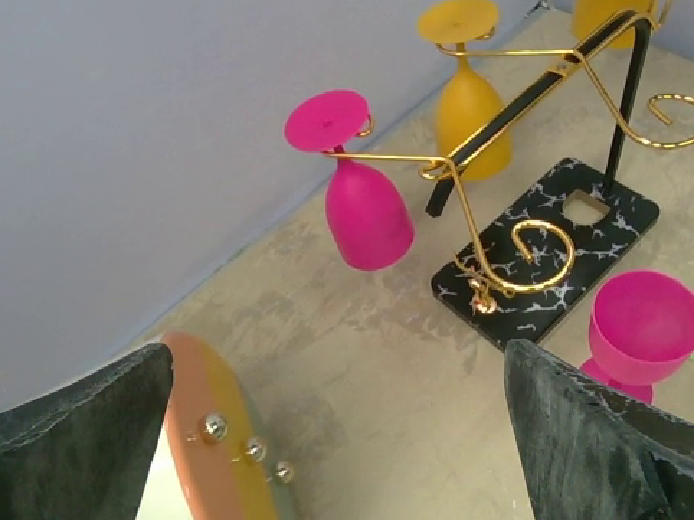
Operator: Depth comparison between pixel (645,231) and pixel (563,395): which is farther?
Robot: Pixel (645,231).
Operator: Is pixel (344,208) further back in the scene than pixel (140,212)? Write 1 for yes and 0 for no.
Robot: 0
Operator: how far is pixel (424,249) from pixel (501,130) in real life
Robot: 30.0 centimetres.
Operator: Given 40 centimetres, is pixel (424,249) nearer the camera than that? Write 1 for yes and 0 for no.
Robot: 0
